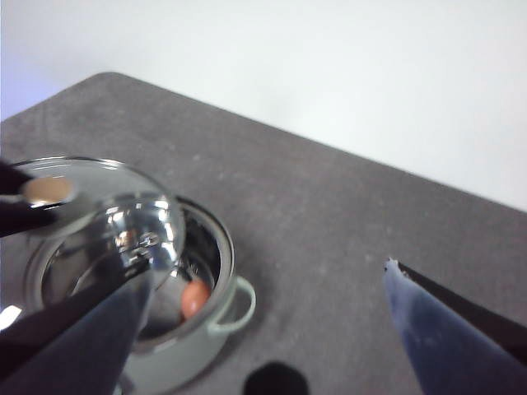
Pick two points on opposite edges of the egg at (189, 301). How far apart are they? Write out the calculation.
Real size ≈ 4.6 cm
Edge pixels: (181, 313), (204, 282)
Size in the image = √((204 − 181)² + (313 − 282)²) = 39 px
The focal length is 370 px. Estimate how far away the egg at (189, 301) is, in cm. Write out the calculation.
Depth = focal length × real size ÷ size in the image = 370 × 4.6 ÷ 39 = 43.6 cm
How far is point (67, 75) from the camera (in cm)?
111.3
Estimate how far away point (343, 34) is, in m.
0.70
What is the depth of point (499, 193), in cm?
76.4
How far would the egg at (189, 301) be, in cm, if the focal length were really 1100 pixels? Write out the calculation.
Depth = focal length × real size ÷ size in the image = 1100 × 4.6 ÷ 39 = 129.7 cm
